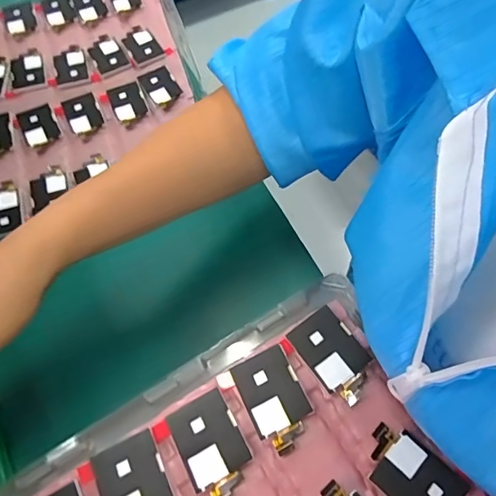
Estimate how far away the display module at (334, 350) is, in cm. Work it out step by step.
Opposite edges: (294, 327), (357, 401)
Physical size ≈ 6.1 cm
Size in the image = sqrt((357 - 294)^2 + (401 - 327)^2) = 97 px
Focal length ≈ 460 px
Distance = focal length * physical size / size in the image = 460 * 6.1 / 97 = 28.9 cm
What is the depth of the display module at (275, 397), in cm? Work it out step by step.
Opposite edges: (252, 356), (288, 427)
Physical size ≈ 4.8 cm
Size in the image = sqrt((288 - 252)^2 + (427 - 356)^2) = 80 px
Distance = focal length * physical size / size in the image = 460 * 4.8 / 80 = 27.6 cm
